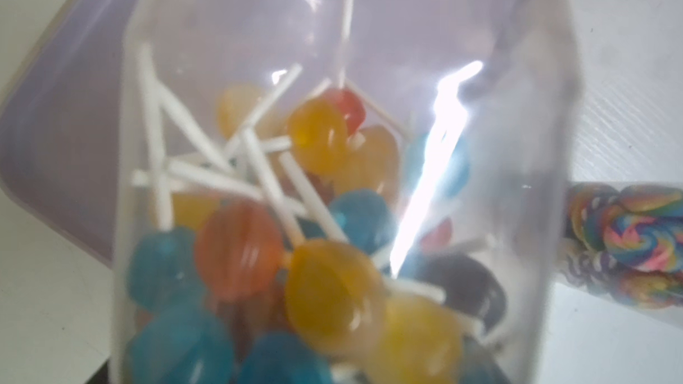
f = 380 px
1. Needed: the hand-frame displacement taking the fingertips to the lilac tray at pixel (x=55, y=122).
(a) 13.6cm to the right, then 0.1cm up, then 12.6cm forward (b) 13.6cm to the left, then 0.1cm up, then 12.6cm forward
b
